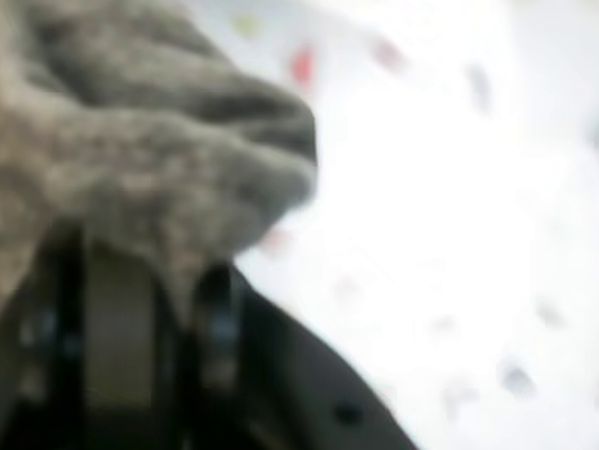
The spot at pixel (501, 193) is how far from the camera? 8.5 inches
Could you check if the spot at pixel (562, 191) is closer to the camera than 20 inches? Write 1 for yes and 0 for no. 1
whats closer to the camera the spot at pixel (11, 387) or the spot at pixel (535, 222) The spot at pixel (11, 387)
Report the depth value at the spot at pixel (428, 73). 8.2 inches
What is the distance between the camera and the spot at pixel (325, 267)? 8.8 inches
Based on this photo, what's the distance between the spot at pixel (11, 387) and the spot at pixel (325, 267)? 5.7 inches
